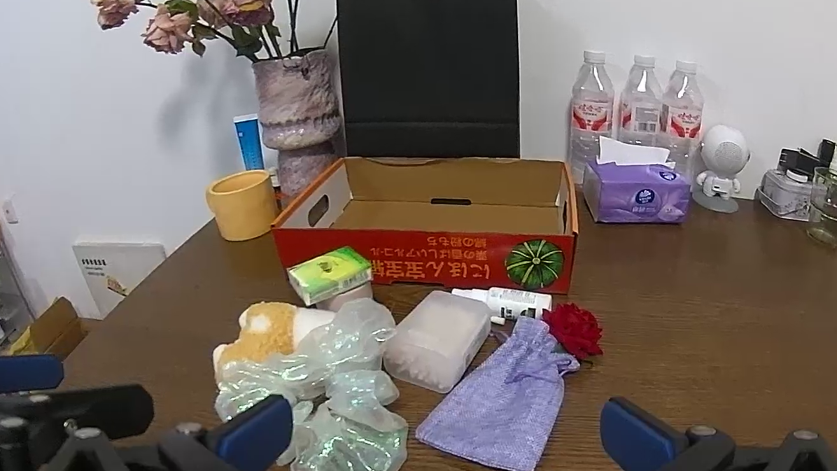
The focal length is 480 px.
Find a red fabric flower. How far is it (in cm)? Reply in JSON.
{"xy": [573, 330], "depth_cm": 39.5}
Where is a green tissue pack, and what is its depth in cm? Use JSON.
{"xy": [330, 273], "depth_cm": 41.3}
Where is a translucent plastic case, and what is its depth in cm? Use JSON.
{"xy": [438, 348], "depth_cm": 36.9}
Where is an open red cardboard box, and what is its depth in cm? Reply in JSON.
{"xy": [422, 257], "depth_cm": 49.0}
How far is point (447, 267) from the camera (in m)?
0.493
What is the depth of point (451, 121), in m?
0.634
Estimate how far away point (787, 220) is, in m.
0.632
